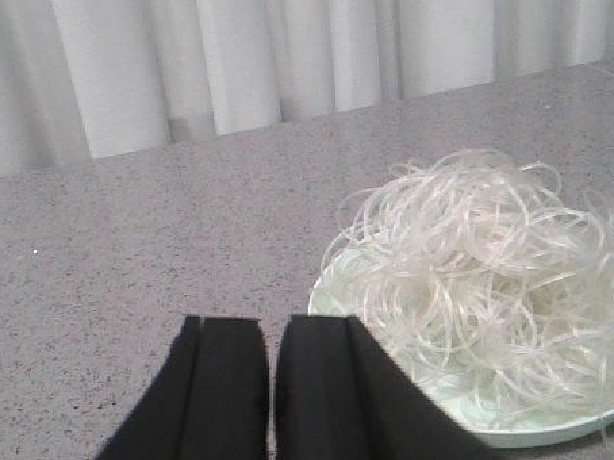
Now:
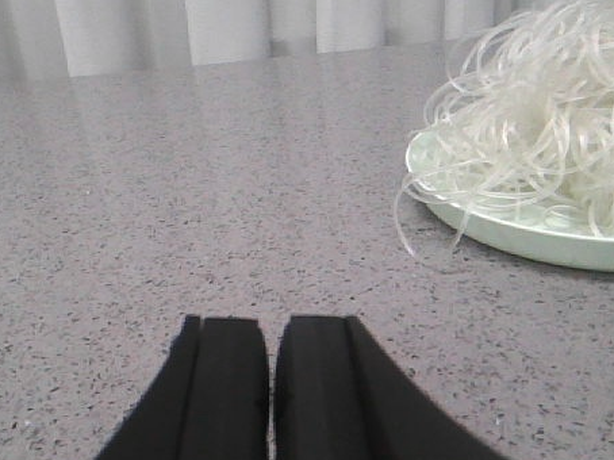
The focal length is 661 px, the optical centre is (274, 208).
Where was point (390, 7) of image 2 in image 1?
[283, 81]
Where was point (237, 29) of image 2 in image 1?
[133, 115]
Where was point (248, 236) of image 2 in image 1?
hidden
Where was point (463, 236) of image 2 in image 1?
hidden
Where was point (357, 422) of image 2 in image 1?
on the gripper
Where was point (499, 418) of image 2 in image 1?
out of view
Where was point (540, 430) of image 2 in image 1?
out of view
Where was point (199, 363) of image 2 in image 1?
on the gripper
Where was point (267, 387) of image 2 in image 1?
on the gripper
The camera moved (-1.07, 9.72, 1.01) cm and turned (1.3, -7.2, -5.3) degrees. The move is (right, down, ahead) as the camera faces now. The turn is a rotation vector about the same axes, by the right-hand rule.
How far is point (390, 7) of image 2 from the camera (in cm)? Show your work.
In image 1: (283, 81)
Lens distortion: small
Without the rotation = (283, 81) rotated by (-1.3, 7.2, 5.3) degrees = (377, 100)
Parallax in y = 100 - 7 = 93 px
Pixels from centre = 100 - 208 = -108 px
Depth = (focal length · move down - pixels from centre · move ahead) / parallax = (661 · 9.72 - (-108) · 1.01) / 93 = (6424.92 - (-109.08)) / 93 = 6534 / 93 = 70.3 cm
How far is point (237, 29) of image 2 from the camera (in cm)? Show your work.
In image 1: (133, 115)
Lens distortion: small
Without the rotation = (133, 115) rotated by (-1.3, 7.2, 5.3) degrees = (226, 123)
Parallax in y = 123 - 29 = 94 px
Pixels from centre = 123 - 208 = -85 px
Depth = (focal length · move down - pixels from centre · move ahead) / parallax = (661 · 9.72 - (-85) · 1.01) / 94 = (6424.92 - (-85.85)) / 94 = 6510.77 / 94 = 69.3 cm
